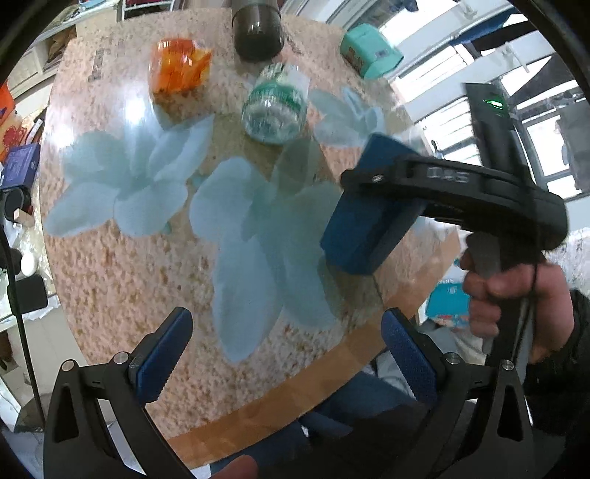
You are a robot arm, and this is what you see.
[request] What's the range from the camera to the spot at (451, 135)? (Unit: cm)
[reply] 174 cm.
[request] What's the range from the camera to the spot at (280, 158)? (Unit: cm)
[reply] 24 cm.
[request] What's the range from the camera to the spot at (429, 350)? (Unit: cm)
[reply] 7 cm.
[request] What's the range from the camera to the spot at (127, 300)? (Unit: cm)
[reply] 15 cm.
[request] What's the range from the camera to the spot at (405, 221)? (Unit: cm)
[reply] 16 cm.
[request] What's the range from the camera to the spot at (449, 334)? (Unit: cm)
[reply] 64 cm.
